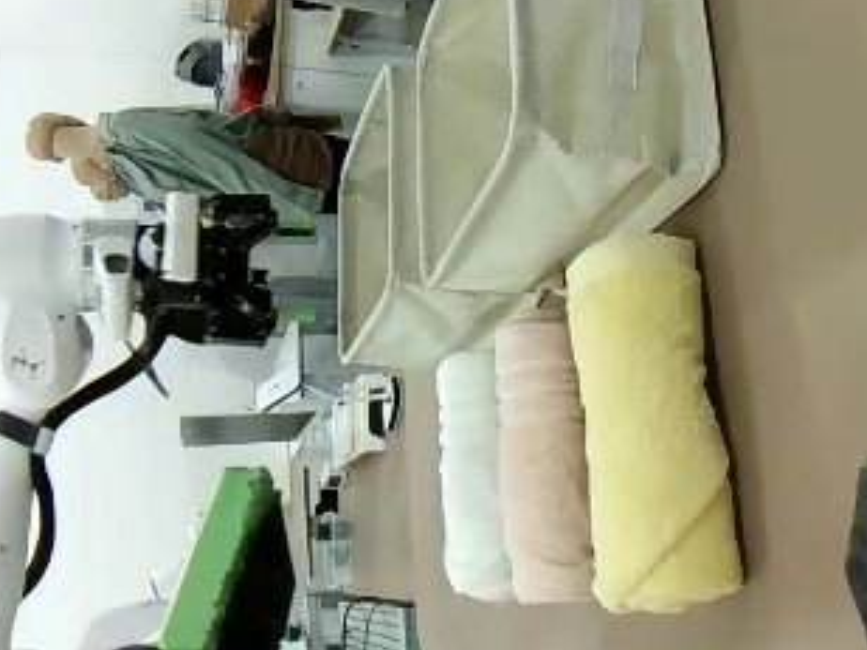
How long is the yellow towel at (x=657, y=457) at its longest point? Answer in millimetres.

about 211 mm

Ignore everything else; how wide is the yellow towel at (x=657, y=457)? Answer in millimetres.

about 75 mm

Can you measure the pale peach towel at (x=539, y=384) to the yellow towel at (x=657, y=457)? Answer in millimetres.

about 195 mm

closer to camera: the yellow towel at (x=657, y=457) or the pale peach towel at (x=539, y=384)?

the yellow towel

